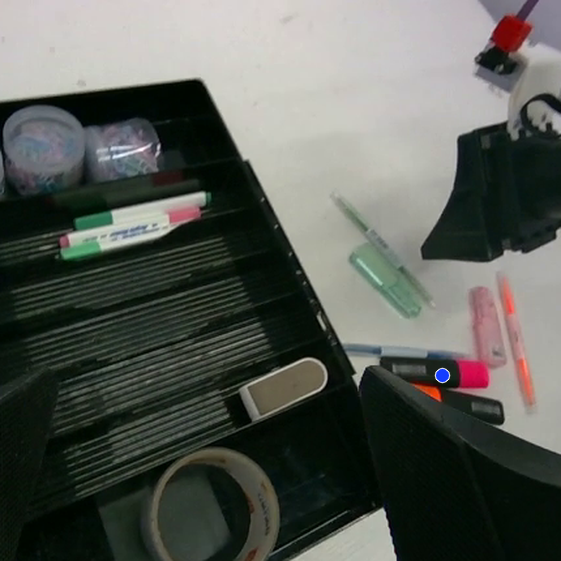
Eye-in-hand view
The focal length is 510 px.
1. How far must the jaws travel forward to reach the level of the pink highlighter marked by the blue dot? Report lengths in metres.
0.18 m
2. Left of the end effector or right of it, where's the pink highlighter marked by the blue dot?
Right
